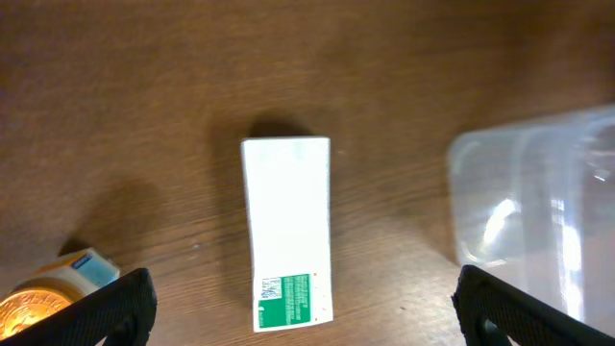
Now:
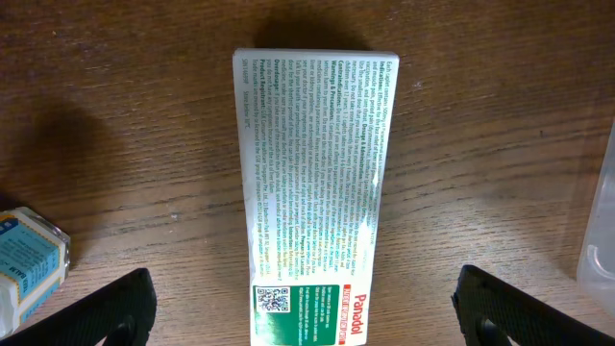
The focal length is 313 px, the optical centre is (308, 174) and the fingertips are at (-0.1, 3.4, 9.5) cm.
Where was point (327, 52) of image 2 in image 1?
[291, 137]
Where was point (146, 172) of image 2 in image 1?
[178, 216]
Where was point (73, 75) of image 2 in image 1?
[138, 158]
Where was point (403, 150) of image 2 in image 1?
[339, 189]
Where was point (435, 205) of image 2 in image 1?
[364, 223]
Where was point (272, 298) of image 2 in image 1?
[269, 287]
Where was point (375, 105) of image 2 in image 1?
[320, 167]
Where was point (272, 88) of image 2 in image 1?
[264, 160]
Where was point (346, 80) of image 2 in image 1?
[303, 153]
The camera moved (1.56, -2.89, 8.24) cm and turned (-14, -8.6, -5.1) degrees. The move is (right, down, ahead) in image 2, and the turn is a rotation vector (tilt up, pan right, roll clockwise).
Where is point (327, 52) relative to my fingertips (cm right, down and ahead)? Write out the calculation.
Match in image 1: (291, 137)
Lens distortion: small
Without the rotation = (291, 137) rotated by (14, 8.6, 5.1) degrees = (346, 56)
Parallax in x = 346 − 327 = 19 px
Pixels from centre = 346 − 308 = 38 px
Depth = (focal length × move right − pixels from centre × move ahead) / parallax = (313 × 1.56 − 38 × 8.24) / 19 = (488.28 − 313.12) / 19 = 175.16 / 19 = 9.2 cm
Right of the camera = (x − centre x) × depth / focal length = (327 − 308) × 9.2 / 313 = 0.6 cm
Down from the camera = (y − centre y) × depth / focal length = (52 − 174) × 9.2 / 313 = -3.6 cm
Offset = (right, down, depth) − fingertips = (0.6, -3.6, 9.2) − (-0.1, 3.4, 9.5) = (0.7, -7.0, -0.3) cm
Is that point where the fingertips would close? no
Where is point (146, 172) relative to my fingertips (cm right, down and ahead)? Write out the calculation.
Match in image 1: (178, 216)
Lens distortion: small
Without the rotation = (178, 216) rotated by (14, 8.6, 5.1) degrees = (231, 130)
Parallax in x = 231 − 146 = 85 px
Pixels from centre = 231 − 308 = -77 px
Depth = (focal length × move right − pixels from centre × move ahead) / parallax = (313 × 1.56 − (-77) × 8.24) / 85 = (488.28 − (-634.48)) / 85 = 1122.76 / 85 = 13.2 cm
Right of the camera = (x − centre x) × depth / focal length = (146 − 308) × 13.2 / 313 = -6.8 cm
Down from the camera = (y − centre y) × depth / focal length = (172 − 174) × 13.2 / 313 = -0.1 cm
Offset = (right, down, depth) − fingertips = (-6.8, -0.1, 13.2) − (-0.1, 3.4, 9.5) = (-6.7, -3.5, 3.7) cm
Is that point where the fingertips would close? no
